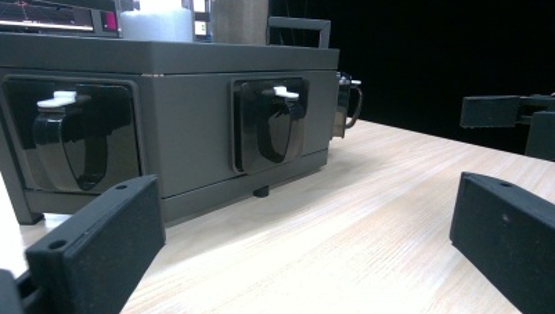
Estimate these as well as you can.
[request] I'd like the distance from the camera to point (442, 180).
[A] 0.351 m
[B] 0.180 m
[reply] A
[request] Kindly provide the distance between point (317, 199) and point (231, 158).
[A] 0.273 m
[B] 0.162 m
[C] 0.096 m
[reply] C
[request] Point (432, 86) vs point (231, 158), which is nearer the lens?
[A] point (231, 158)
[B] point (432, 86)
[reply] A
[request] Where along the depth axis is point (417, 7), counting from the camera?
[A] 4.489 m
[B] 2.707 m
[C] 0.984 m
[D] 1.632 m
[reply] C
[request] Could you check which is nearer to the camera, point (471, 228) or point (317, 199)?
[A] point (317, 199)
[B] point (471, 228)
[reply] B
[request] how far apart point (417, 7) and point (132, 241)
[A] 1.156 m
[B] 2.065 m
[reply] A
[request] what depth is point (132, 241) at
[A] 0.138 m
[B] 0.077 m
[reply] B
